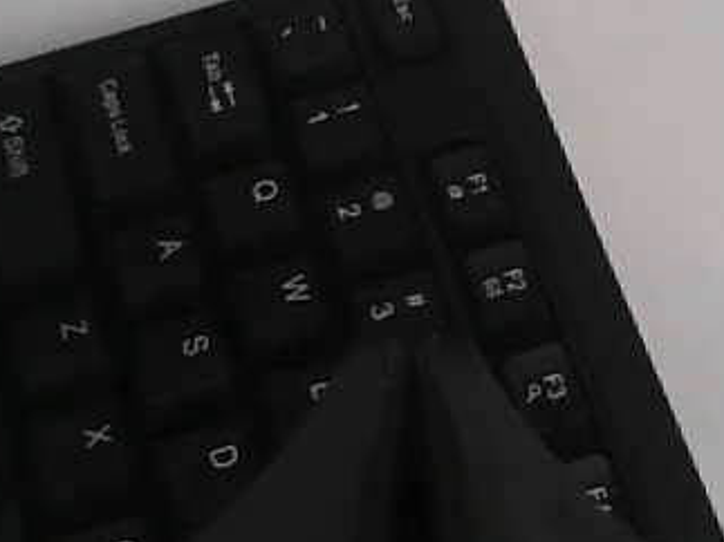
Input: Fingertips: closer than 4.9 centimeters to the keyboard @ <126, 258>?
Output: No
